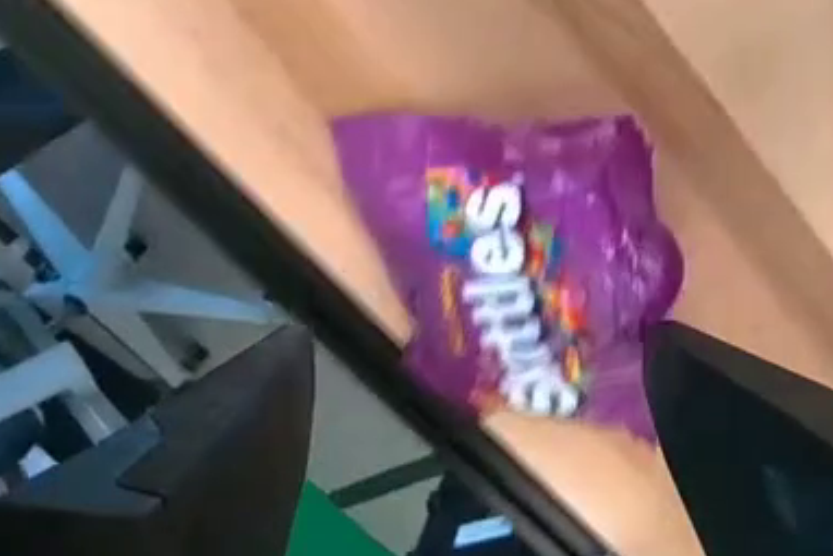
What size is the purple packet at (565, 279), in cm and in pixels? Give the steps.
Actual size: about 6.1 cm
Endpoints: (392, 278), (682, 281)
Size in the image = sqrt((682 - 392)^2 + (281 - 278)^2) = 290 px
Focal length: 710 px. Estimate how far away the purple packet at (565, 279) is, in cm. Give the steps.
Distance = focal length * actual size / size in the image = 710 * 6.1 / 290 = 14.9 cm
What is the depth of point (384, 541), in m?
2.033
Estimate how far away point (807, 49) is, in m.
0.108
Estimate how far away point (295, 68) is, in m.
0.139
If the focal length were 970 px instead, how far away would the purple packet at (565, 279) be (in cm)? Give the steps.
Distance = focal length * actual size / size in the image = 970 * 6.1 / 290 = 20.4 cm
